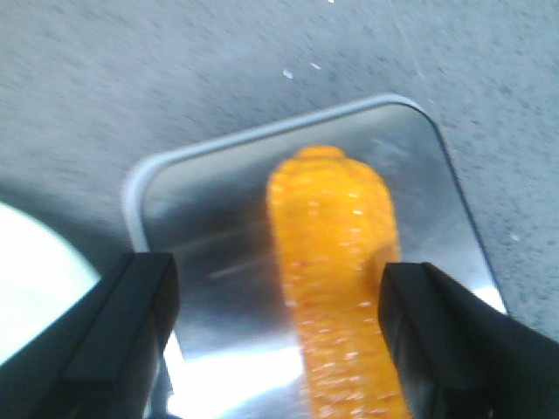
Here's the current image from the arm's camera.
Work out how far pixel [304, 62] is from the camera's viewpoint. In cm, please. 23.0 centimetres
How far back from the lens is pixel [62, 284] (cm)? 19.1 centimetres
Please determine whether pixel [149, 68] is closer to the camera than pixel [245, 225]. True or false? False
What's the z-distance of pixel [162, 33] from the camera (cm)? 22.5 centimetres
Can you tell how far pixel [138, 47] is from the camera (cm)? 22.3 centimetres
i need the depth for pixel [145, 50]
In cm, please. 22.3 centimetres
